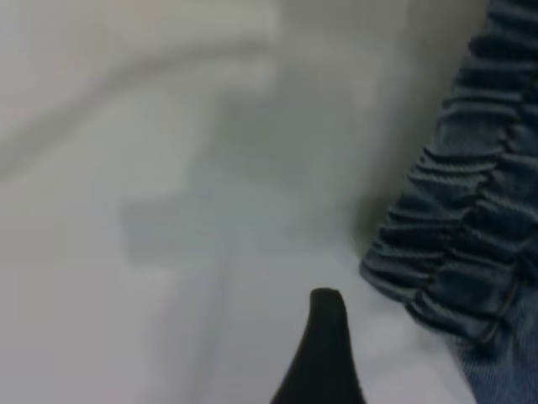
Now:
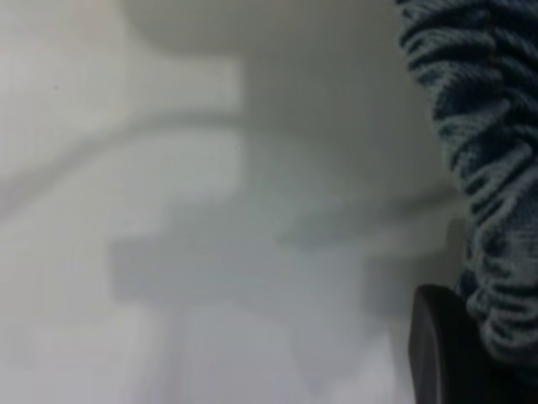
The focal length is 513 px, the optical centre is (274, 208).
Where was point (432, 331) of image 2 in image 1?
on the gripper
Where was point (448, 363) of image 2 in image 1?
on the gripper
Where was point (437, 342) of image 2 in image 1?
on the gripper
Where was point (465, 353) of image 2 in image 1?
on the gripper
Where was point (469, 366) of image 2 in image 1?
on the gripper
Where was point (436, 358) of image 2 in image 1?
on the gripper
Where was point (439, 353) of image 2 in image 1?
on the gripper
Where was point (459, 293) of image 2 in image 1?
on the gripper
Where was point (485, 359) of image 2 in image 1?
on the gripper
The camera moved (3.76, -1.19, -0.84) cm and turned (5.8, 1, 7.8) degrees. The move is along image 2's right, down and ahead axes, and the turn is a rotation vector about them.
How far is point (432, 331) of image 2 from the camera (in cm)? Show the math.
Match in image 1: it moves with the camera, so can't triangulate
Estimated depth ≈ 10.4 cm
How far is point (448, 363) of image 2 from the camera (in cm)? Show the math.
Match in image 1: it moves with the camera, so can't triangulate
Estimated depth ≈ 9.1 cm
